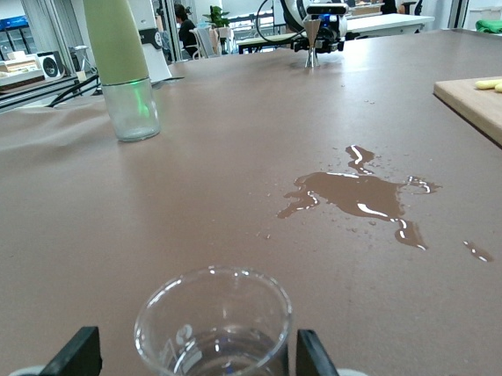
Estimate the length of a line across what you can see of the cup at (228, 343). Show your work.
True size ≈ 7.4 cm
Endpoints: (135, 343), (287, 343)
Size in the image = 287 - 135 = 152 px
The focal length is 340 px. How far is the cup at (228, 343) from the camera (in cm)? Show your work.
Distance = focal length · true size / size in the image = 340 · 7.4 / 152 = 16.6 cm
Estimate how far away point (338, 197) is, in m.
0.28
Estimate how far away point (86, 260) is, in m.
0.25
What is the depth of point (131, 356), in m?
0.17
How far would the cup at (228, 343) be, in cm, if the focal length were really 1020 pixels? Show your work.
Distance = focal length · true size / size in the image = 1020 · 7.4 / 152 = 49.7 cm
